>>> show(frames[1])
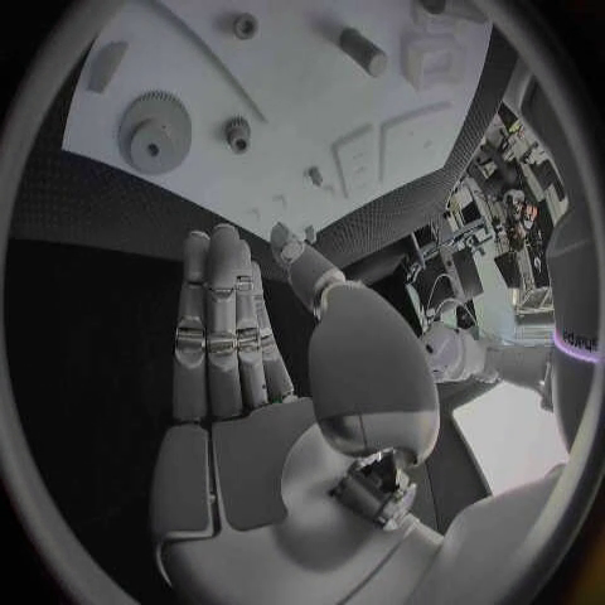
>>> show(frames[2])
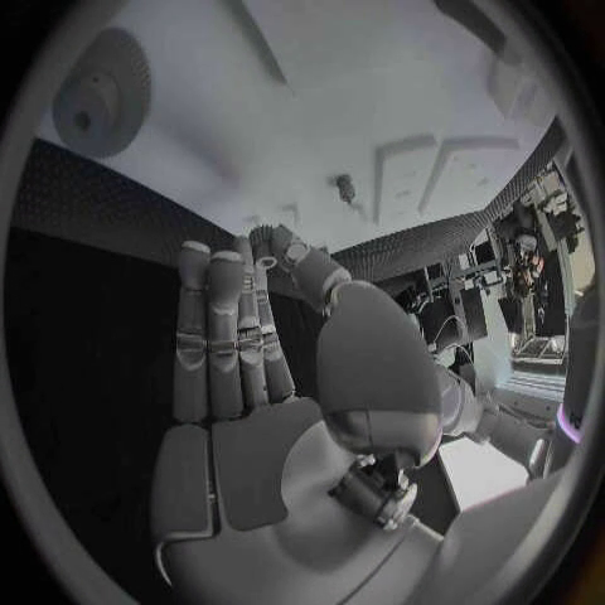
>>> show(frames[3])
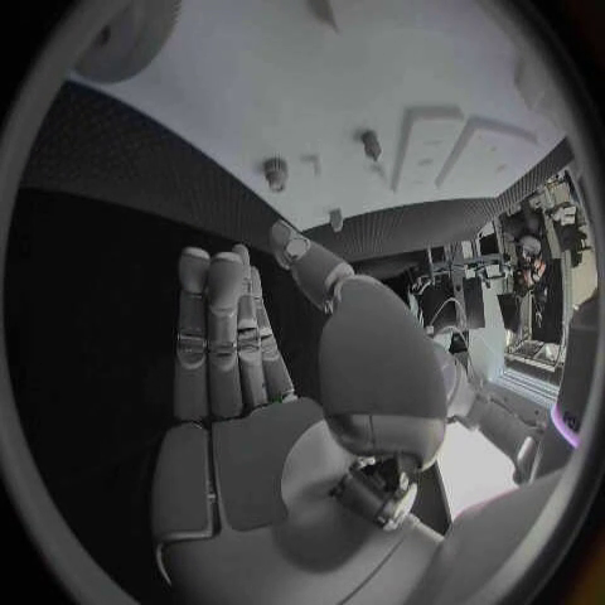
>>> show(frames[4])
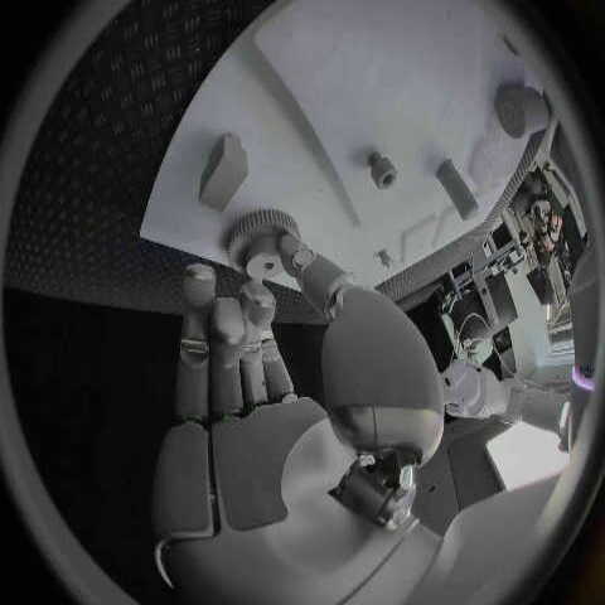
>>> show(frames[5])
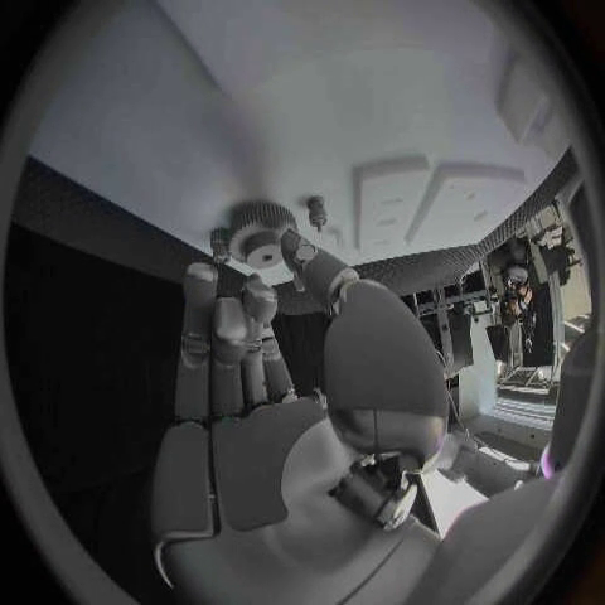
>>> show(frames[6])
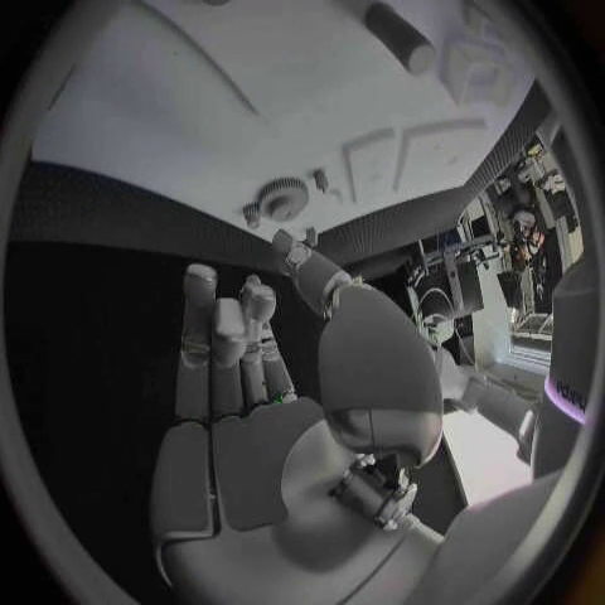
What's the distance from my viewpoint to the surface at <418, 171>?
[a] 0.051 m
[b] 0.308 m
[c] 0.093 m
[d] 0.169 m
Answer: d
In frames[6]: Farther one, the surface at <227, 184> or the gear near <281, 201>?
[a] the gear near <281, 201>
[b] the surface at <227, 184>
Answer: a
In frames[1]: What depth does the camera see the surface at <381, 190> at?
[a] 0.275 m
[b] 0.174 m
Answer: a
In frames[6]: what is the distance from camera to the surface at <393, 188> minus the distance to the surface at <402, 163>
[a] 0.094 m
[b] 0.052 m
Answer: b
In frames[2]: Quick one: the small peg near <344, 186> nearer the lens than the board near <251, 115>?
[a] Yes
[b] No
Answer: b
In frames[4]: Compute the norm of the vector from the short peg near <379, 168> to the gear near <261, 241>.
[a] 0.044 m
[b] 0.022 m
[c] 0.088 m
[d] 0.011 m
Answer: c
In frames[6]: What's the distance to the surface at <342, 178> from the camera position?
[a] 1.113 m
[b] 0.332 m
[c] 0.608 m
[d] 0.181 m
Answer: d
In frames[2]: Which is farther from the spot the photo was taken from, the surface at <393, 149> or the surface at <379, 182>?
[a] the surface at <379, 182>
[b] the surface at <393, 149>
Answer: a
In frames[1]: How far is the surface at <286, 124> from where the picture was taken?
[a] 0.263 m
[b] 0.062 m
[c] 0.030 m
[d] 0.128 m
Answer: d
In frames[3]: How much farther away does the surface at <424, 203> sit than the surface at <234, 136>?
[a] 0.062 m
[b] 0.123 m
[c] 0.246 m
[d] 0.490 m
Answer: b
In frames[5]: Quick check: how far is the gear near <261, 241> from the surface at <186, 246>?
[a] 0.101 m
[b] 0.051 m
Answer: a
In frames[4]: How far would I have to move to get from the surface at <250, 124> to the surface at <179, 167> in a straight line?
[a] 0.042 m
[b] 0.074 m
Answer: a
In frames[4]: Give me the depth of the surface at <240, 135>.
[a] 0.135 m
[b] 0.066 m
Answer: b
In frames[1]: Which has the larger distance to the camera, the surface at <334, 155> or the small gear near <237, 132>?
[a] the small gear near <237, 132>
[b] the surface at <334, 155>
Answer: b
